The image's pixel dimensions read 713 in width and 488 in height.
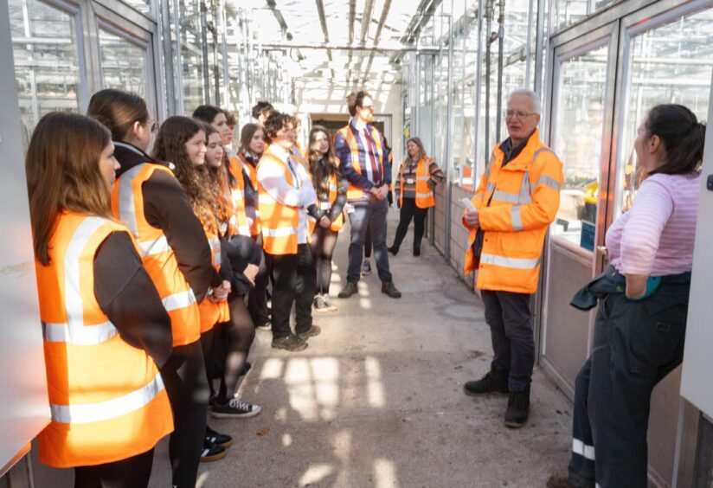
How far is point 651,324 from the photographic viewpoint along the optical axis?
178 centimetres

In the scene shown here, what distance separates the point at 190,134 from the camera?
2209 millimetres

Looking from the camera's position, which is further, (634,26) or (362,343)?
(362,343)

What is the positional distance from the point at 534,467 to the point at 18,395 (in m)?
2.18

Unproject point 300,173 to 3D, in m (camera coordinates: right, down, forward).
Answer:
(-0.40, -0.51, 3.93)

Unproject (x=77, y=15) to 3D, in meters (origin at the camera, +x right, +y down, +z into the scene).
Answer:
(-1.30, -1.06, 2.54)

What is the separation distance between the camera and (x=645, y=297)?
1.79 m

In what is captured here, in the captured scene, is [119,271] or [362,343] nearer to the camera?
[119,271]

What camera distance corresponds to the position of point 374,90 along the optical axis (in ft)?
50.3

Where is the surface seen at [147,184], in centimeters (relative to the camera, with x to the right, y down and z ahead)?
(-70, -20, 183)

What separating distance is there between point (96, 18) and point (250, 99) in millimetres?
5472

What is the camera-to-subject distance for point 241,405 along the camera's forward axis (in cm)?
303

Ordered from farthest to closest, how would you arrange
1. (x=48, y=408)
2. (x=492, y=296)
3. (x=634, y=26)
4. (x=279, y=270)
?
(x=279, y=270) → (x=492, y=296) → (x=634, y=26) → (x=48, y=408)

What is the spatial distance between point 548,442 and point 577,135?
5.75ft

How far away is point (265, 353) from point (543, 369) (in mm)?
1933

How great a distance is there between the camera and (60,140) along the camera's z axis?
1388 millimetres

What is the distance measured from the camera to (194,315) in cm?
200

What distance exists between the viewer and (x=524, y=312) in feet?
9.38

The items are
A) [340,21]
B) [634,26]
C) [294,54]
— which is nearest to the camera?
[634,26]

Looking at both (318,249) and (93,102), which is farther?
(318,249)

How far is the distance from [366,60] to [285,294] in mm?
10156

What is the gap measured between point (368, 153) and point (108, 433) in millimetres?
4058

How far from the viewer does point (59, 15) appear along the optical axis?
241cm
